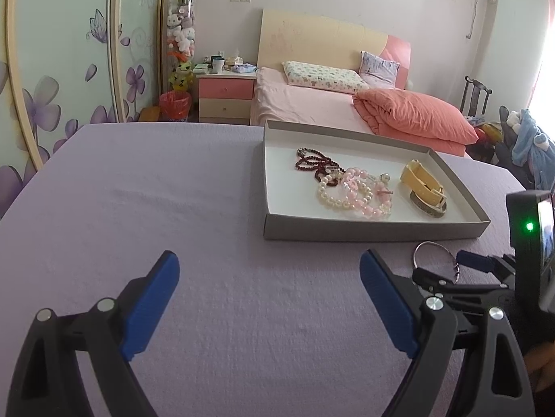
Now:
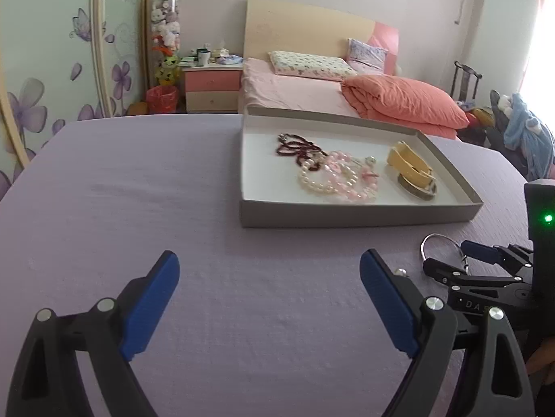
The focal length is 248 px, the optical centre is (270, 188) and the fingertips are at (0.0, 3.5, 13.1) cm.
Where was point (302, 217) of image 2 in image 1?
[322, 232]
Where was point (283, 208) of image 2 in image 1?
[306, 223]
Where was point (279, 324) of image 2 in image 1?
[299, 333]
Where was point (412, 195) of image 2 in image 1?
[423, 212]
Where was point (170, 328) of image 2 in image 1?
[195, 335]
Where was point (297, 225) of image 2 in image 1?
[316, 239]
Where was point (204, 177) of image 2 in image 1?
[227, 189]
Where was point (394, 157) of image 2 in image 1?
[407, 175]
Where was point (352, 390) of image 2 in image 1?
[363, 394]
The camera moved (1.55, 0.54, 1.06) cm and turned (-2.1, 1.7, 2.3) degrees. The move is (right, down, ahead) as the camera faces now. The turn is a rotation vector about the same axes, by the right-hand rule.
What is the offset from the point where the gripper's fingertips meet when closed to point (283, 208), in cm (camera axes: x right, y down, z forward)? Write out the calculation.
Match in image 1: (306, 223)
Lens distortion: small
Corrected for the turn = (306, 223) rotated by (2.1, -1.7, -2.3) degrees = (300, 212)
Shift in x = 300 − 283 = 17 px
Pixels from centre = 300 − 270 = 30 px
Depth = (focal length × move right − pixels from centre × move ahead) ÷ shift = (248 × 1.55 − 30 × 1.06) ÷ 17 = (384.4 − 31.8) ÷ 17 = 352.6 ÷ 17 = 20.7 cm
Right of the camera = (x − centre x) × depth ÷ focal length = (283 − 270) × 20.7 ÷ 248 = 1.1 cm
Down from the camera = (y − centre y) × depth ÷ focal length = (208 − 188) × 20.7 ÷ 248 = 1.7 cm
Offset = (right, down, depth) − fingertips = (1.1, 1.7, 20.7) − (0.0, 3.5, 13.1) = (1.1, -1.8, 7.6) cm
Between the fingers? no
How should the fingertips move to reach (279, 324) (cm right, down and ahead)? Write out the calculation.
Match in image 1: (299, 333)
Lens distortion: too large to triangulate
Estimated depth ≈ 16.3 cm
Right of the camera ≈ 0.7 cm
Down from the camera ≈ 10.1 cm
Offset = (right, down, depth) − fingertips = (0.7, 10.1, 16.3) − (0.0, 3.5, 13.1) = (0.7, 6.6, 3.2) cm
Between the fingers? no
